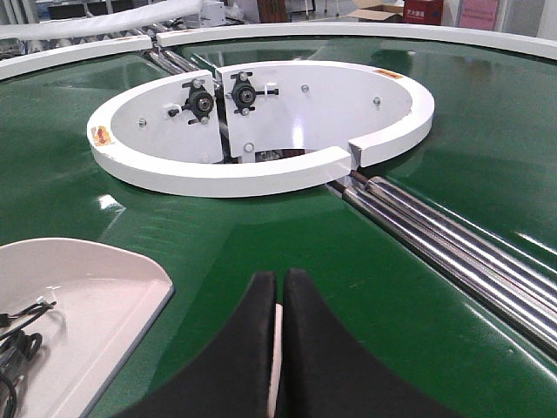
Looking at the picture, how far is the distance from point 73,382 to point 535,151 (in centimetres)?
71.0

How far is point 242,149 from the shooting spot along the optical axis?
1160 mm

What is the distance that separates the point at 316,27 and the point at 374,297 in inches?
53.07

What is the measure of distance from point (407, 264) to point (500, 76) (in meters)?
0.799

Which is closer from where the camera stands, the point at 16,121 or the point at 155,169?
the point at 155,169

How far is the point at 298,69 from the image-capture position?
3.532 feet

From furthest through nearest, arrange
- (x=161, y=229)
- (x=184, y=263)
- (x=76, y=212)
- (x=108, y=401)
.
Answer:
(x=76, y=212) → (x=161, y=229) → (x=184, y=263) → (x=108, y=401)

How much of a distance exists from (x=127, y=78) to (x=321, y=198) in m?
0.806

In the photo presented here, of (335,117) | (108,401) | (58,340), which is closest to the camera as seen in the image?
(108,401)

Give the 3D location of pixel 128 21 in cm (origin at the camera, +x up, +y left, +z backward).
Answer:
(74.1, 63.8, -183.7)

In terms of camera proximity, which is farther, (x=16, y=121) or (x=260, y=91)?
(x=260, y=91)

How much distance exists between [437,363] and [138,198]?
1.420 feet

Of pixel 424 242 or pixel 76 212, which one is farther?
pixel 76 212

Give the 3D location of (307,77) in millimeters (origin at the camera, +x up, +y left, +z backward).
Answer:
(295, -72, -1078)

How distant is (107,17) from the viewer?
1.889 metres

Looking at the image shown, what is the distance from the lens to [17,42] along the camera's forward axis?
1.763m

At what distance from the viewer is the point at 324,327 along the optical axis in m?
0.092

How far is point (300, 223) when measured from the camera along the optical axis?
0.540 m

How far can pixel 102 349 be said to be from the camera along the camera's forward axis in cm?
38.3

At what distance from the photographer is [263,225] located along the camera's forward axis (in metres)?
0.541

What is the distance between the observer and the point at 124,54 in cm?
141.0

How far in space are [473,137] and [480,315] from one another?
434 millimetres

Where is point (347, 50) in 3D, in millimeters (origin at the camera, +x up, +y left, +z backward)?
(461, -217, -1364)
